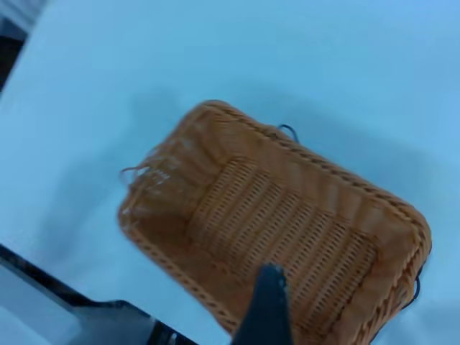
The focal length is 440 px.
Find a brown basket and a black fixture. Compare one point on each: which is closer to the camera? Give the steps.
Brown basket: at (280, 223), depth ≈ 56.1 cm
Black fixture: at (86, 316), depth ≈ 119.3 cm
Depths: 56.1 < 119.3
Answer: brown basket
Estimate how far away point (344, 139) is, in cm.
60.1
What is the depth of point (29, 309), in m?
1.172
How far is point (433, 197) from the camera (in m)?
0.540
